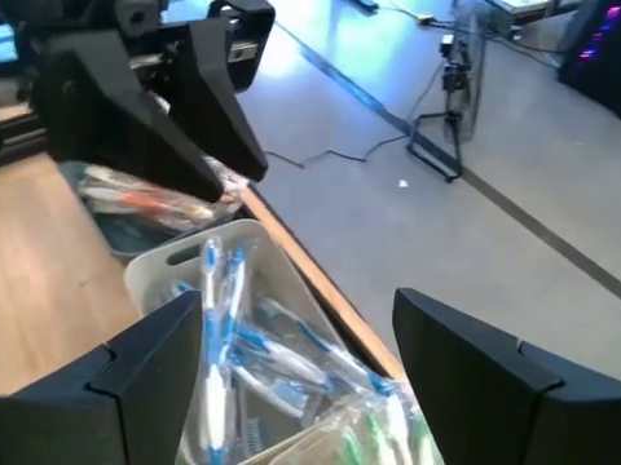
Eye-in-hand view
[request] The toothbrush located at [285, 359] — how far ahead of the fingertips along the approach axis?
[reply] Ignoring sideways offset, the toothbrush located at [285, 359] is ahead of the fingertips along the tool axis by 0.182 metres.
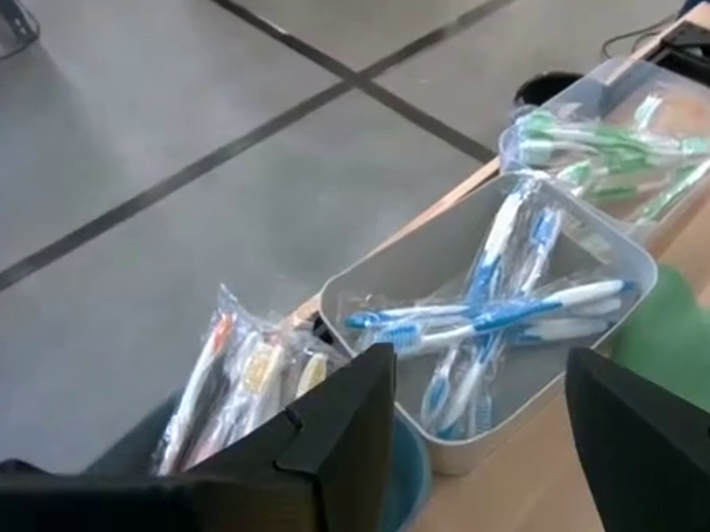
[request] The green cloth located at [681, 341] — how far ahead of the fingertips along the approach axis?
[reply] Ignoring sideways offset, the green cloth is ahead of the fingertips along the tool axis by 0.250 metres.
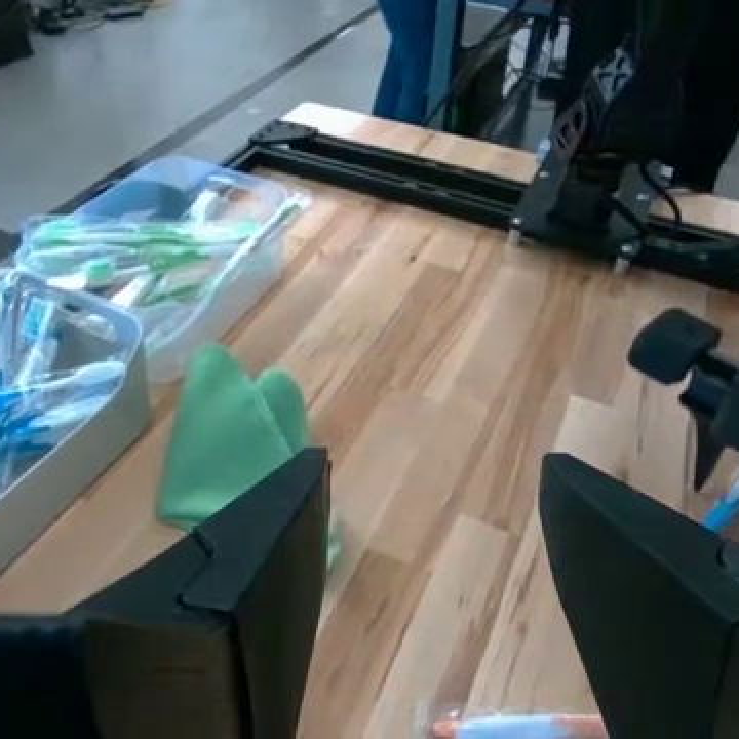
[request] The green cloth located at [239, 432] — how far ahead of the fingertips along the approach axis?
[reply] Ignoring sideways offset, the green cloth is ahead of the fingertips along the tool axis by 0.322 metres.
